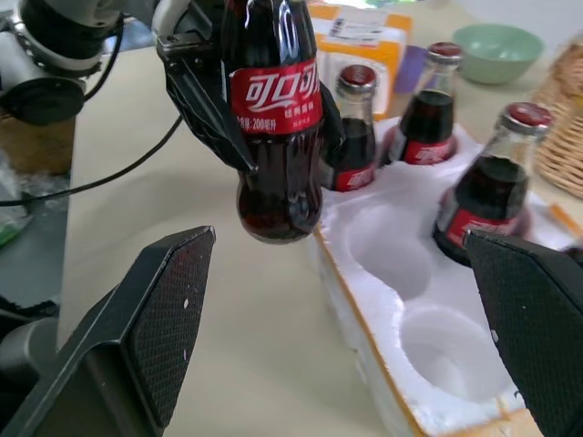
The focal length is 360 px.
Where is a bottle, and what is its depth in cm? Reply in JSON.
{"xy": [268, 41], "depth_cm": 14.9}
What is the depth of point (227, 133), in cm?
16.4
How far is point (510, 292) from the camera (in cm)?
8.1
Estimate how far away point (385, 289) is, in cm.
22.9
